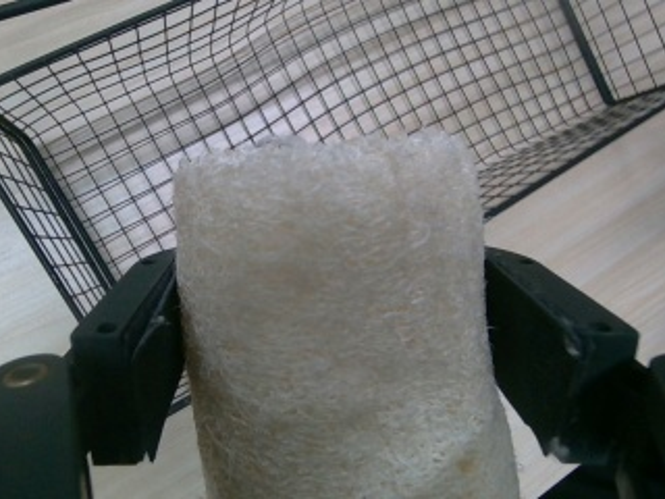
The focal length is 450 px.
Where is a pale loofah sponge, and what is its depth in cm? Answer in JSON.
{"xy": [348, 410], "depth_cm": 7.3}
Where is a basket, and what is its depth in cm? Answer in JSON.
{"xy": [537, 77], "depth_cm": 31.0}
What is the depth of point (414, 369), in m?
0.073
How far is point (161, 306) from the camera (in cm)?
7.9
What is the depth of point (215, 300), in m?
0.076
